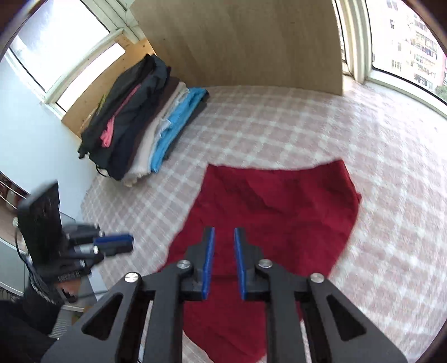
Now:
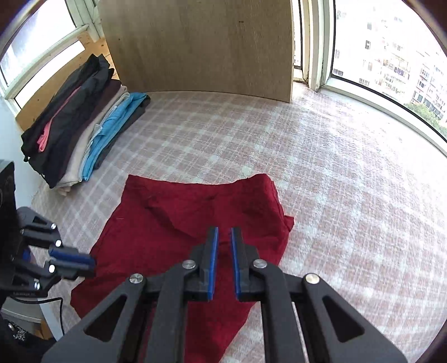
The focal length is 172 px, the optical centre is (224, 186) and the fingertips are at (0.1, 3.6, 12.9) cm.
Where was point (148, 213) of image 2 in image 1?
[236, 197]
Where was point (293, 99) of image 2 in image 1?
[345, 92]
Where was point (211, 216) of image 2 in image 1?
[299, 196]
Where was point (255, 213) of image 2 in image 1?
[335, 191]
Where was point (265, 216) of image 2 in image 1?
[342, 193]
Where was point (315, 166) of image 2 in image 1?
[371, 153]
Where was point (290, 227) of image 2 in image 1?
[360, 203]
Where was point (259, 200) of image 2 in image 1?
[337, 181]
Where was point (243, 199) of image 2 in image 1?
[324, 180]
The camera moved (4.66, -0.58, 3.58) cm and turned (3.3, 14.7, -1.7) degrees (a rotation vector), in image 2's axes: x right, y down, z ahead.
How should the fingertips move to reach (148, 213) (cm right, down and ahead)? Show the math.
Match in image 1: (236, 197)
Lens distortion: too large to triangulate
Estimated depth ≈ 18.5 cm
Right of the camera ≈ -8.9 cm
Down from the camera ≈ 3.2 cm
From the fingertips = (right, down, depth) - fingertips = (-8.9, 3.2, 18.5) - (0.1, 3.6, 12.9) = (-9.0, -0.4, 5.6) cm
If I closed now, would that point be between the fingertips? no
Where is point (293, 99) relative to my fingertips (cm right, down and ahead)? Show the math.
Match in image 1: (345, 92)
Lens distortion: too large to triangulate
Estimated depth ≈ 26.6 cm
Right of the camera ≈ 12.5 cm
Down from the camera ≈ -15.7 cm
From the fingertips = (right, down, depth) - fingertips = (12.5, -15.7, 26.6) - (0.1, 3.6, 12.9) = (12.4, -19.3, 13.7) cm
If I closed now, would that point be between the fingertips? no
